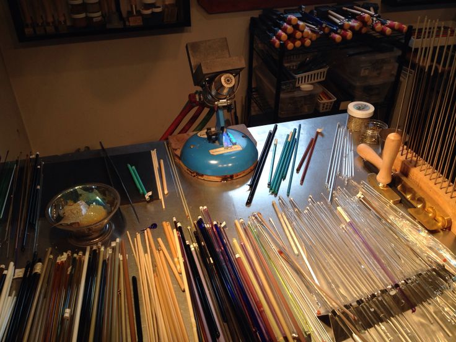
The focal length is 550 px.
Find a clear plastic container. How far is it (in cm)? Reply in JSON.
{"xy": [287, 98], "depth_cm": 182.1}
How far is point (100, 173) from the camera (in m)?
1.166
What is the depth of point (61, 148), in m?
1.942
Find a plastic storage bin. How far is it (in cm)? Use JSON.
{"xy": [363, 87], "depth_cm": 186.0}
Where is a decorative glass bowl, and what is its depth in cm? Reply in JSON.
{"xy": [84, 212], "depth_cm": 99.2}
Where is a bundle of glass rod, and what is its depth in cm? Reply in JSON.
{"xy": [261, 164], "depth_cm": 118.1}
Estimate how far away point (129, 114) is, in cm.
193.4
